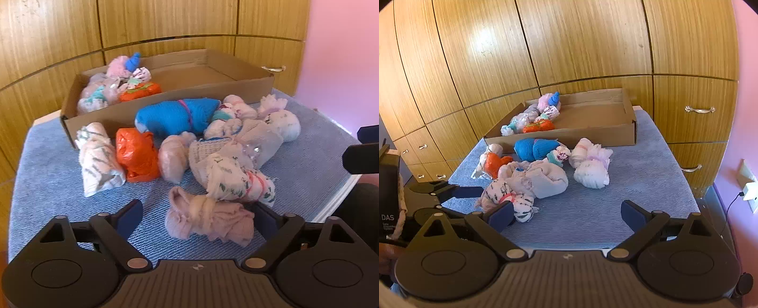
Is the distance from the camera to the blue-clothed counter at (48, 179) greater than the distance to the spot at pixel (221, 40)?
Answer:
No
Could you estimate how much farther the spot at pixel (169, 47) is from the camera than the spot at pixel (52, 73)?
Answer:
93 mm
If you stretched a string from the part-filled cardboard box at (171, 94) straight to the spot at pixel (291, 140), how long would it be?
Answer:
151 mm
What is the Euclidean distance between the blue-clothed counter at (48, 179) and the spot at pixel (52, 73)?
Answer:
248 mm
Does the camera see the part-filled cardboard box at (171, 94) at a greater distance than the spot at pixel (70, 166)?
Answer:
Yes
